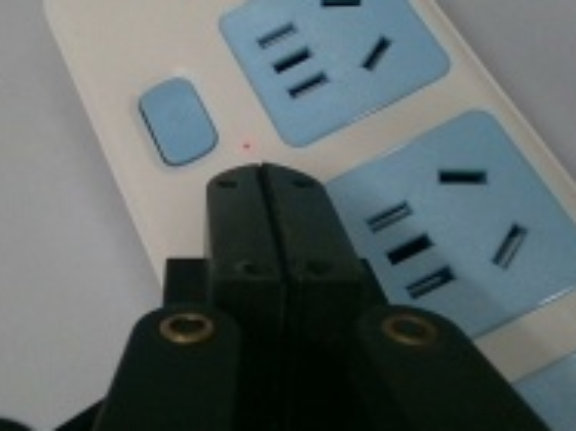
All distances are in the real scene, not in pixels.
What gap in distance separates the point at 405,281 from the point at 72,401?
72mm

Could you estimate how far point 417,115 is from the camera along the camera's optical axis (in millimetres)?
123

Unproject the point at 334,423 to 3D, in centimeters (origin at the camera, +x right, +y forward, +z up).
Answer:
(0.5, 8.1, -2.4)

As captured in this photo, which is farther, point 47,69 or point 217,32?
point 47,69

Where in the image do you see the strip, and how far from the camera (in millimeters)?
(155, 1), 134 millimeters

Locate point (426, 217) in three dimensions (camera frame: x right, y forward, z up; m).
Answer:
(0.023, 0.118, 0.000)

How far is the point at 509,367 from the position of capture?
110mm

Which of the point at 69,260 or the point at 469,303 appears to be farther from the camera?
the point at 69,260

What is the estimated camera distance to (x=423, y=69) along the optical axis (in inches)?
4.95

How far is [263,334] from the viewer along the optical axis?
0.255 ft

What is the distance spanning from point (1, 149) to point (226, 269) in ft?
0.332

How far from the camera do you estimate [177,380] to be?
6.4 cm

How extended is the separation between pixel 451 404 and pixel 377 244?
0.054 metres

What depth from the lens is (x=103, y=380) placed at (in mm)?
136

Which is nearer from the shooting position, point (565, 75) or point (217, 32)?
point (217, 32)

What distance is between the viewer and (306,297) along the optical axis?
7.7 centimetres

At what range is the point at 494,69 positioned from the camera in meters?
0.157

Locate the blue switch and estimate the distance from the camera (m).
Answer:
(177, 124), 0.126 m

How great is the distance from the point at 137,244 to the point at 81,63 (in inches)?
1.61
